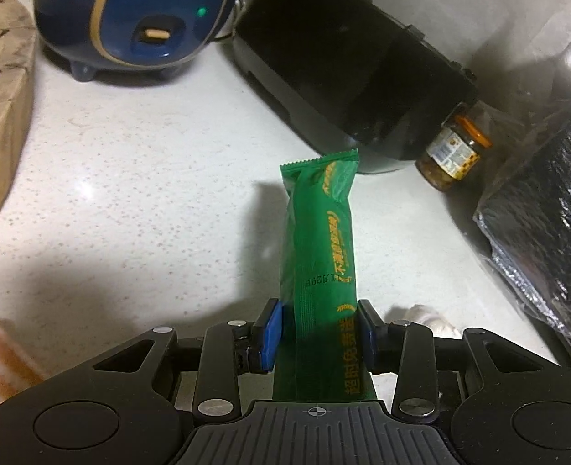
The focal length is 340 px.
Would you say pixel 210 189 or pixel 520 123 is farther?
pixel 520 123

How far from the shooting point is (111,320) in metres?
0.158

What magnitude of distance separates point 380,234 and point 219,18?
0.883 feet

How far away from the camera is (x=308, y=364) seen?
12.3cm

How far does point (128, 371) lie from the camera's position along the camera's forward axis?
7.9cm

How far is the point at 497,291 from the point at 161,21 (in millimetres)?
498

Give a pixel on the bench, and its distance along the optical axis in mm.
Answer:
[132,199], 216 mm

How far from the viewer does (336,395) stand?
112 mm

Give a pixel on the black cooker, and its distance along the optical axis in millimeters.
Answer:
(351, 84), 321 millimeters

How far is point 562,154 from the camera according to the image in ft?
1.017

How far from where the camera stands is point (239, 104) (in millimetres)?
365

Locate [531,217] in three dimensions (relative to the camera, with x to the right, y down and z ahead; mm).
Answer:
(320, -18, 359)

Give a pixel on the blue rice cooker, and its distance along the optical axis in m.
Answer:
(132, 2), 0.196 m

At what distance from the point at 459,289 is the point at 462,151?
0.747ft

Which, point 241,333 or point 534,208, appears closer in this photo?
point 241,333

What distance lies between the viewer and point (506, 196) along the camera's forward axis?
1.249 ft

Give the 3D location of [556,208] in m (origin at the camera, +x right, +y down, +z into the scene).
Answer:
(0.343, -0.029, 0.330)

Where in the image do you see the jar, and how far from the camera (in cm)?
[452, 152], 46.3 cm

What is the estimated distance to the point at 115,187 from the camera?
0.701 feet

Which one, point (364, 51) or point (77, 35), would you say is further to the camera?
point (364, 51)

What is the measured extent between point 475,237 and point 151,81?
47.8 cm
